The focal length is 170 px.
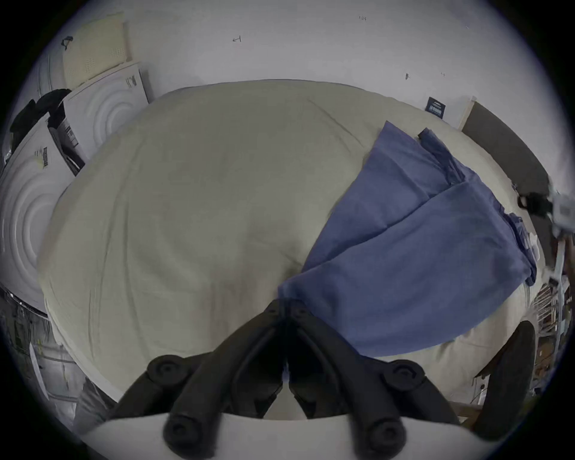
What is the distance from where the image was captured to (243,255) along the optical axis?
14.8cm

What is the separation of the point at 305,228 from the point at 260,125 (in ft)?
0.754

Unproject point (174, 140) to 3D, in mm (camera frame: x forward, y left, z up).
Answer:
(256, 225, 179)

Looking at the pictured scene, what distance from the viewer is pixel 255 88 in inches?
18.29

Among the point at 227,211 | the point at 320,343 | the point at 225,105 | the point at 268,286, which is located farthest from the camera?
the point at 225,105

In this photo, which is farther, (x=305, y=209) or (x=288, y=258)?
(x=305, y=209)

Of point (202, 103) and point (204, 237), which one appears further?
point (202, 103)

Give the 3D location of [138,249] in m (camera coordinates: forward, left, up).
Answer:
(0.146, 0.173, -0.022)

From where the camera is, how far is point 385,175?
210 mm

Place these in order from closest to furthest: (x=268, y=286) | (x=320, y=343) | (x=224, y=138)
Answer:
(x=320, y=343) → (x=268, y=286) → (x=224, y=138)

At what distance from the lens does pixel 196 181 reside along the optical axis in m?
0.193

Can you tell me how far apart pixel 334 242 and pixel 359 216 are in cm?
4.4

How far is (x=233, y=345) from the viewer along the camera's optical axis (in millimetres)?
61

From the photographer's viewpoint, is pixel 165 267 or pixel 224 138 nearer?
pixel 165 267

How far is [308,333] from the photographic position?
0.238ft

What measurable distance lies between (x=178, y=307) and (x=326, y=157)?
251 mm

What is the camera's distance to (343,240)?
0.166 m

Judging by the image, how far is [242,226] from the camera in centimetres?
16.3

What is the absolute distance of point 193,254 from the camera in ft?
0.482

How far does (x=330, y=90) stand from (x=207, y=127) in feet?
1.687

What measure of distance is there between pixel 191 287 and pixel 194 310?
0.069ft

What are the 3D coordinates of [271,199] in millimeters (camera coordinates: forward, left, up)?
(179, 18, 33)

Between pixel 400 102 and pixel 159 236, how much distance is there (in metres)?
1.152
